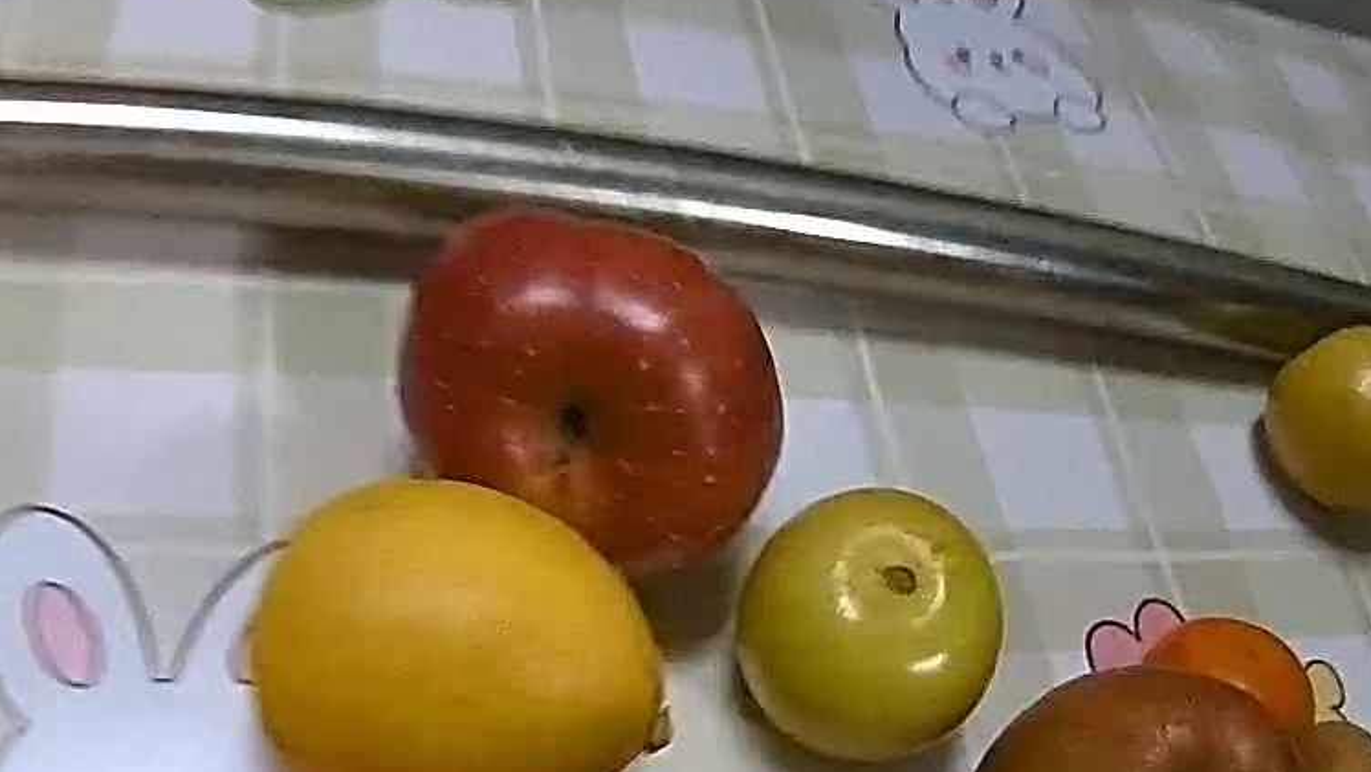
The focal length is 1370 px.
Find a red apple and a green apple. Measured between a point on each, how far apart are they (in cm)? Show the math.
Red apple: pixel (591, 384), depth ~ 21.3 cm
Green apple: pixel (869, 618), depth ~ 22.5 cm
Offset in the image plane ~ 5.8 cm
Depth offset = 22.5 - 21.3 = 1.2 cm
Total distance = sqrt(offset in the image plane**2 + depth offset**2) = sqrt(5.8**2 + 1.2**2) = 5.9 cm
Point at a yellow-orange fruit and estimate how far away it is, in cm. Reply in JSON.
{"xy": [1355, 415], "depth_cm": 31.2}
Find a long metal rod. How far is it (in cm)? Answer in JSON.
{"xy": [422, 171], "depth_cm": 25.8}
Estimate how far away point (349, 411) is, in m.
0.252
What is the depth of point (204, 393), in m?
0.242
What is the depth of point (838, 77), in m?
0.363
